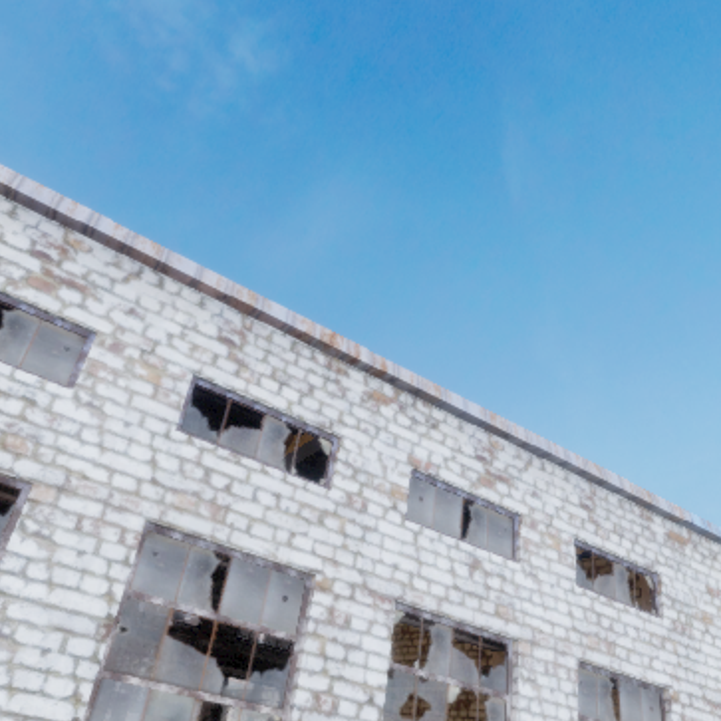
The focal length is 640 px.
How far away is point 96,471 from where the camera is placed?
346 inches

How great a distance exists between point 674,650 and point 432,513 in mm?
6305

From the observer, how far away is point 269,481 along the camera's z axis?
10.3 m

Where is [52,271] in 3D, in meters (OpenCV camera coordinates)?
(-4.75, -1.33, 9.70)

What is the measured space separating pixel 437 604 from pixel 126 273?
25.7 ft

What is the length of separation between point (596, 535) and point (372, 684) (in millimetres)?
6938

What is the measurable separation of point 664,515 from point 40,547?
46.7 feet

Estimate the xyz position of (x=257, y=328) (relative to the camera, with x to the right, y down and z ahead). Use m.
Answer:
(-1.87, -0.52, 11.42)

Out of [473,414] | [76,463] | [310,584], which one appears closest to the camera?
[76,463]

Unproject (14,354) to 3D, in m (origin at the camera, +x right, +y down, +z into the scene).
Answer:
(-8.20, -0.09, 14.71)

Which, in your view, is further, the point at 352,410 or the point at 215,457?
the point at 352,410

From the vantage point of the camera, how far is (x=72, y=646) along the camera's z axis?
25.3 ft

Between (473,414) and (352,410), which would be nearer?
(352,410)

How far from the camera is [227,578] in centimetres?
2736

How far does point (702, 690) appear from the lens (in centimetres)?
1417

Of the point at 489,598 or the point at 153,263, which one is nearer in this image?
the point at 153,263

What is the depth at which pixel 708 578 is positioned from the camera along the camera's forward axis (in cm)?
1601

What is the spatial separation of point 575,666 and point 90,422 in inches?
403

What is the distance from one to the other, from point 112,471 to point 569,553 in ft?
31.6

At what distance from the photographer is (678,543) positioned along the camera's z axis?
52.2 ft

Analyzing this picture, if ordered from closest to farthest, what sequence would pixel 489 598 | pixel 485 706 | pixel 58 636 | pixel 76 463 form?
pixel 58 636
pixel 76 463
pixel 489 598
pixel 485 706

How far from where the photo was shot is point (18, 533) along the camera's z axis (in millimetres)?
7915

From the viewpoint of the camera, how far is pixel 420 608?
35.7 ft
